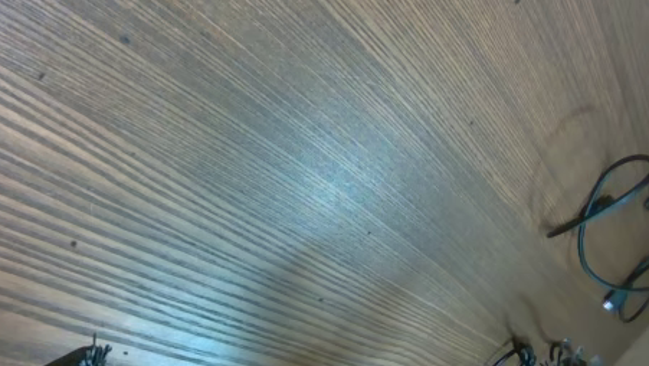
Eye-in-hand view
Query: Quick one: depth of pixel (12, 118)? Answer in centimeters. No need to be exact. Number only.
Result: 22
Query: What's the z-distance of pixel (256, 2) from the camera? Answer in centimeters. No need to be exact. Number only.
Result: 25
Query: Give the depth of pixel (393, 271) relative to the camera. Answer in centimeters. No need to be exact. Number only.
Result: 39
